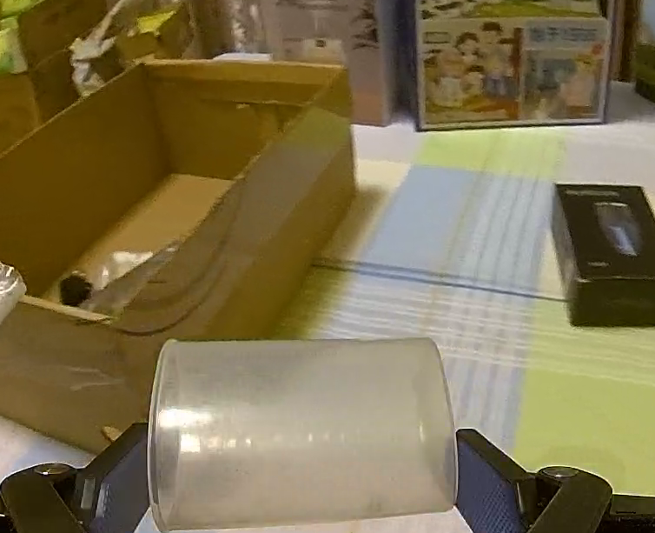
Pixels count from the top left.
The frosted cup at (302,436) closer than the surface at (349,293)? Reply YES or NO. YES
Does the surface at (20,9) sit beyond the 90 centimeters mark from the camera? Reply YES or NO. YES
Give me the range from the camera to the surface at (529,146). 65.7 centimeters
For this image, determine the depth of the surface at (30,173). 48.1 centimeters
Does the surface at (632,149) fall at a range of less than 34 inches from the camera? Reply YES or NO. YES
